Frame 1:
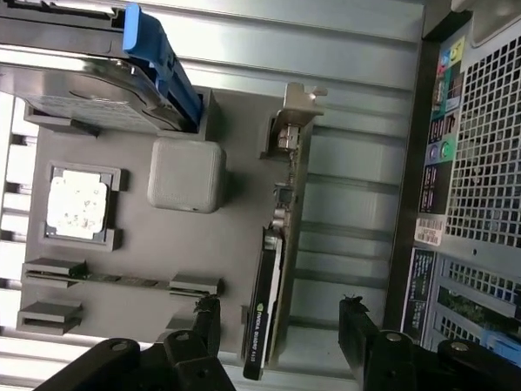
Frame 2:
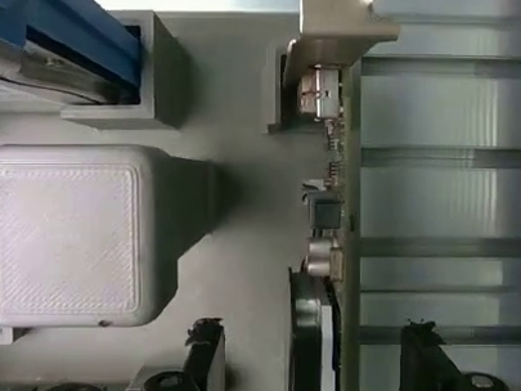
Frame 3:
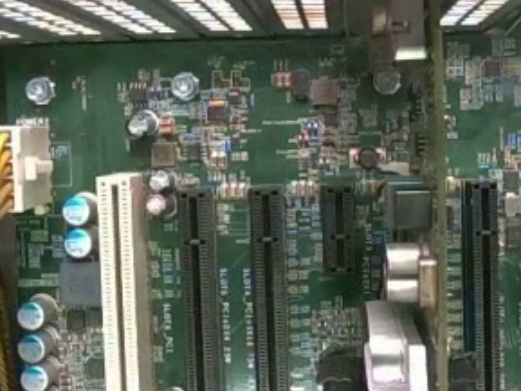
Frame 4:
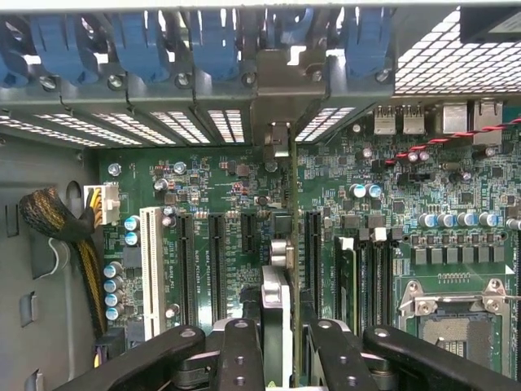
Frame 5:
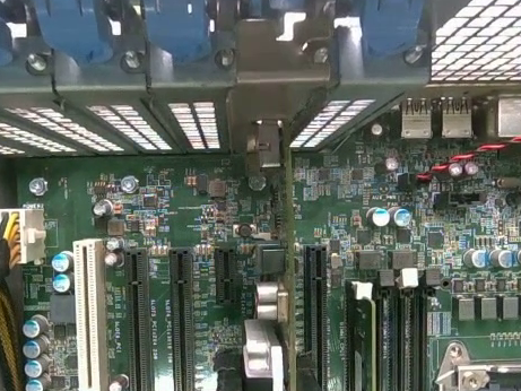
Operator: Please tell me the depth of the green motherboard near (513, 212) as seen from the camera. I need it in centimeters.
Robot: 21.5 cm
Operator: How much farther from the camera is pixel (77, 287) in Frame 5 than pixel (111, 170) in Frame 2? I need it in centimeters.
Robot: 11.1 cm
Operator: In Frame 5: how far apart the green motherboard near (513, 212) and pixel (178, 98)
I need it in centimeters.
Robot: 17.8 cm
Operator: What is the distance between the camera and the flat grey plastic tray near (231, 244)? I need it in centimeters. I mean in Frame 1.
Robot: 27.8 cm
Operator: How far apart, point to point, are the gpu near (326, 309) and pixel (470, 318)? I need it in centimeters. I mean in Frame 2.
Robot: 11.0 cm
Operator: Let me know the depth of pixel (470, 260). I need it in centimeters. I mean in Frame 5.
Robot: 20.6 cm
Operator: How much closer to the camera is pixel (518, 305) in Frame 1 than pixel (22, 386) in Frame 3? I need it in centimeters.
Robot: 6.3 cm
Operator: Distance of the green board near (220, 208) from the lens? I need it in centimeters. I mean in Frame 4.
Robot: 20.8 cm
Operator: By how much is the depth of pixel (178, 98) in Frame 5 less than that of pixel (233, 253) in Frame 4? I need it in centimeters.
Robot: 9.9 cm
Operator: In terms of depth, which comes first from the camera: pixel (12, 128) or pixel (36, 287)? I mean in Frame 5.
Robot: Pixel (12, 128)
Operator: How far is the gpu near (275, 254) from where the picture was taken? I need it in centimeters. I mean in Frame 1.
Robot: 20.0 cm
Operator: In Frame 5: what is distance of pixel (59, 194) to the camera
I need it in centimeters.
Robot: 20.1 cm
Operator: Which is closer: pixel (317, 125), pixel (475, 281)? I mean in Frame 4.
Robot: Pixel (317, 125)
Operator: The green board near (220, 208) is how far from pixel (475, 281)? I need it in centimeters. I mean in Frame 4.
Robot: 17.7 cm
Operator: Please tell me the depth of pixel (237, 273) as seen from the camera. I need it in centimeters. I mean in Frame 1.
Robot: 27.7 cm
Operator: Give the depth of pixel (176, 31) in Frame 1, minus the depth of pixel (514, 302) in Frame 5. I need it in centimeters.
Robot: 7.7 cm
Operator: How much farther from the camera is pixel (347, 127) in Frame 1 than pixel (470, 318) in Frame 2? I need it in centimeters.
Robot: 6.1 cm
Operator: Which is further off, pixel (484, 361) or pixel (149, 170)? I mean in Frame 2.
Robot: Pixel (484, 361)
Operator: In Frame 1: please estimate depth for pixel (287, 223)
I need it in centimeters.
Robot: 19.9 cm
